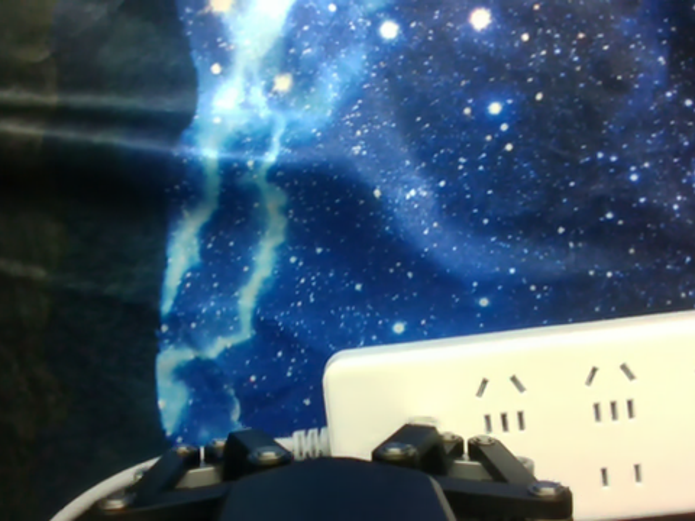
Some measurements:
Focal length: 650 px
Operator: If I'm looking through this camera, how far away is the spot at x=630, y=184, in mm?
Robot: 277 mm
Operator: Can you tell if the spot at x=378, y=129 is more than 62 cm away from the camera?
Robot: no
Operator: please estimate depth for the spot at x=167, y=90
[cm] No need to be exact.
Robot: 28 cm
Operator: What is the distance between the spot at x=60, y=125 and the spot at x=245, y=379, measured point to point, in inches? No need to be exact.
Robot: 5 in
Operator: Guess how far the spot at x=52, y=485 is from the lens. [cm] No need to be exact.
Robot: 29 cm
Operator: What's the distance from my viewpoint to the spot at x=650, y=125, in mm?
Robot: 276 mm
